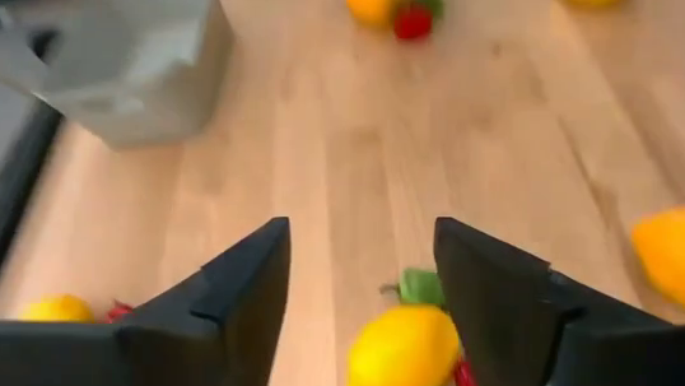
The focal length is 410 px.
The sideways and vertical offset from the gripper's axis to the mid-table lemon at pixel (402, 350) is three centimetres to the right and eleven centimetres down.
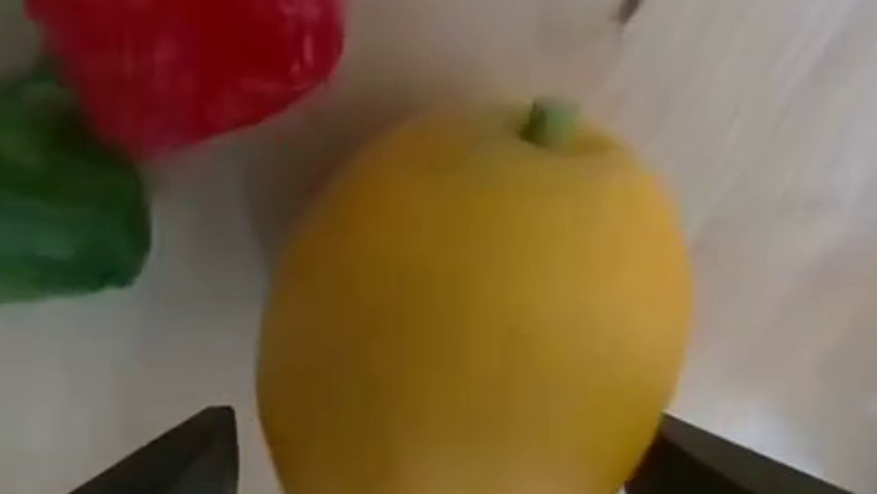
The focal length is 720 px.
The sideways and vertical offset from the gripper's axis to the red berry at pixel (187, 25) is three centimetres to the left and six centimetres up.
